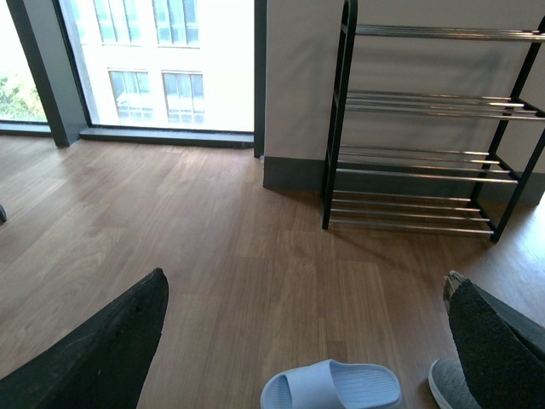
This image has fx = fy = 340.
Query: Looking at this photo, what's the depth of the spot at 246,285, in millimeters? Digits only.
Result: 778
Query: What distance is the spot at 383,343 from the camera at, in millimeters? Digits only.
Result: 658
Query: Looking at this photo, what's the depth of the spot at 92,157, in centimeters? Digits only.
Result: 141.3
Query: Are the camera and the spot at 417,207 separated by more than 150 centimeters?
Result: no
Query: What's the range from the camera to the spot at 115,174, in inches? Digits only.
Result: 50.3
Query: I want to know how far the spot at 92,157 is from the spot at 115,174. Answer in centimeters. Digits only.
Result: 22.7
